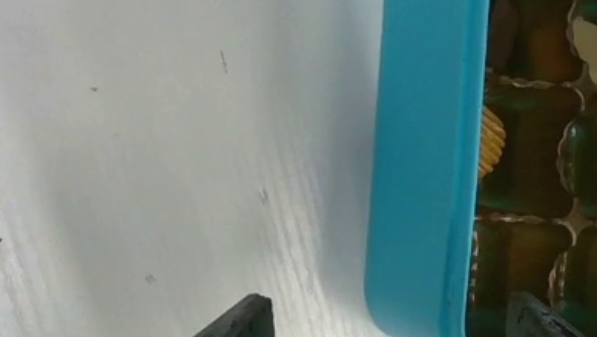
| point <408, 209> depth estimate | 20.5 centimeters. |
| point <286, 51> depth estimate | 22.0 centimeters. |
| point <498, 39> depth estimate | 21.3 centimeters. |
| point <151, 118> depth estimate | 20.7 centimeters. |
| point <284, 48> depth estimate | 22.0 centimeters. |
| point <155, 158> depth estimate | 20.8 centimeters. |
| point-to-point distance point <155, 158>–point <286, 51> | 5.3 centimeters. |
